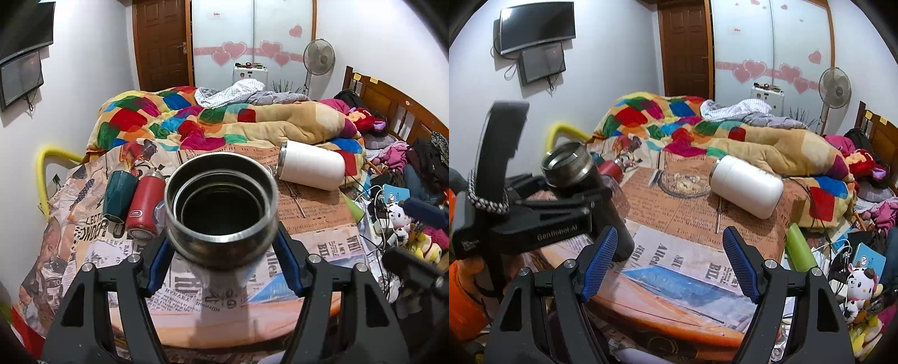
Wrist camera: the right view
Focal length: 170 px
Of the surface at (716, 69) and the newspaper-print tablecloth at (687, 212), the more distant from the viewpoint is the surface at (716, 69).
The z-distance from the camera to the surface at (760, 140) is 631 millimetres.
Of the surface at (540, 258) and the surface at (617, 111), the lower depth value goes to the surface at (540, 258).
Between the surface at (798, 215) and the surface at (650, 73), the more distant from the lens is the surface at (650, 73).
